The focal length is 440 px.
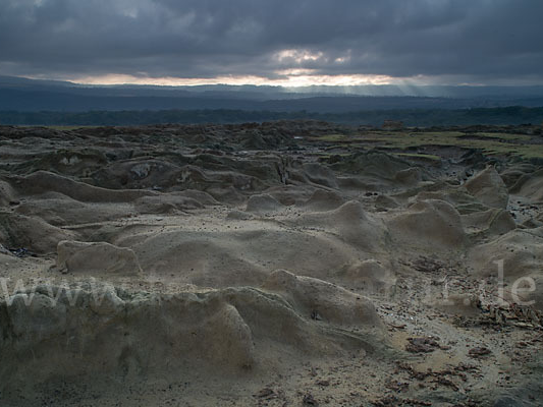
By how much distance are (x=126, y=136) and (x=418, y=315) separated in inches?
803

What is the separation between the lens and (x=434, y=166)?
18.8 m

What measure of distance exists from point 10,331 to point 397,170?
14472 millimetres

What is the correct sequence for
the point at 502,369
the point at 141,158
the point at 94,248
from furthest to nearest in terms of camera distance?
the point at 141,158, the point at 94,248, the point at 502,369

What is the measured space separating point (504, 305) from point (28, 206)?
8504 mm

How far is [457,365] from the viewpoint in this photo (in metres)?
4.05

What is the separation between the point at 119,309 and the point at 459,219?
7.00 metres

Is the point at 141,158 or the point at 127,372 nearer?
the point at 127,372

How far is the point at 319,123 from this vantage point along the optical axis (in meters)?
45.0

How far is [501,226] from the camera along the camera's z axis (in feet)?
28.7

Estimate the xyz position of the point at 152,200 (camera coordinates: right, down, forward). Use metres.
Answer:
(-2.75, -0.06, 10.14)

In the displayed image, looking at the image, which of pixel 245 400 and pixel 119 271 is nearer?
pixel 245 400

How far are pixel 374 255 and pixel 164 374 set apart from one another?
445cm

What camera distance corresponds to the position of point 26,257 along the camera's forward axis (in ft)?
20.7

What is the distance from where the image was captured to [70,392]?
129 inches

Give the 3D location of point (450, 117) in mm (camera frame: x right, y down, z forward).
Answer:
(29433, -14137, 72759)

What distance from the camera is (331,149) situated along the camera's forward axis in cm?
2445

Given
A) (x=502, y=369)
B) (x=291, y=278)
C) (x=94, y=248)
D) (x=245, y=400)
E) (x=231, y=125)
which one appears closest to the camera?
(x=245, y=400)

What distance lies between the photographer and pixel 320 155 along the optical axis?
21.3 metres

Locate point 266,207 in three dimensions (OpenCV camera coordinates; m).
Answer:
(-0.11, 0.08, 9.75)

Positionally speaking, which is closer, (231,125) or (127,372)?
(127,372)

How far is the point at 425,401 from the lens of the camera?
3.45 metres

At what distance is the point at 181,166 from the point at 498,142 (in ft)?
65.0
